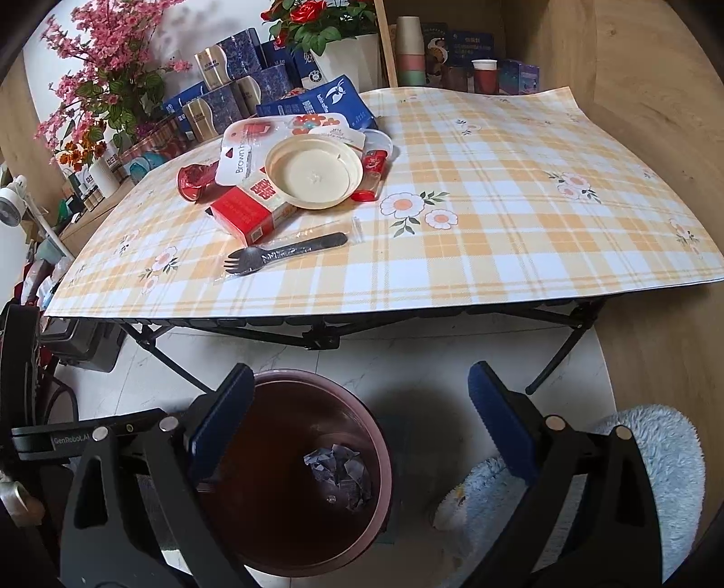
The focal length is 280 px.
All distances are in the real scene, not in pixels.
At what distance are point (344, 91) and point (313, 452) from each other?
58.3 cm

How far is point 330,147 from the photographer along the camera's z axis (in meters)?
0.258

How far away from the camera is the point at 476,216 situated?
209 mm

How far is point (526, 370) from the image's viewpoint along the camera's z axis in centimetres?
57.7

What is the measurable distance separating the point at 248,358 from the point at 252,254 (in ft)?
1.996

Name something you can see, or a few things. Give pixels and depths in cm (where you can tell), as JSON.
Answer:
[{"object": "bin", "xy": [380, 452], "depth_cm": 24.2}, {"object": "red box", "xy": [249, 213], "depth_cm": 22.1}, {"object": "crumpled grey wad", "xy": [340, 475], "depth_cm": 39.6}, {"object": "table", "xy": [498, 204], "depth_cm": 21.5}, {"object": "fluffy pale-blue slipper", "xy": [652, 452]}, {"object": "black spork", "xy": [285, 253], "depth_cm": 21.6}]

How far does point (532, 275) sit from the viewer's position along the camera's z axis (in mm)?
164

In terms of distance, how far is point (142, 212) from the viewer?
38.7cm

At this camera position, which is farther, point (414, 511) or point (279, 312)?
point (414, 511)

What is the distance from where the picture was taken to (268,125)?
0.295 m

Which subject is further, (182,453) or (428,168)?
(428,168)

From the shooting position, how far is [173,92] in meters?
0.733

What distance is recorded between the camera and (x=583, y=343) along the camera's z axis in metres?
0.572

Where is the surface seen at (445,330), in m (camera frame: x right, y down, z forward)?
(0.213, 0.105, 0.693)

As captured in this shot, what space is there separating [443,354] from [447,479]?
1.000 feet

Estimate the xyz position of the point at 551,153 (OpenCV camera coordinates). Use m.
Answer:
(0.248, -0.180, 0.272)

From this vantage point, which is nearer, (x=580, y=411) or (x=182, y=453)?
(x=182, y=453)

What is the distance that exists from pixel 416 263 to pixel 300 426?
0.392 meters
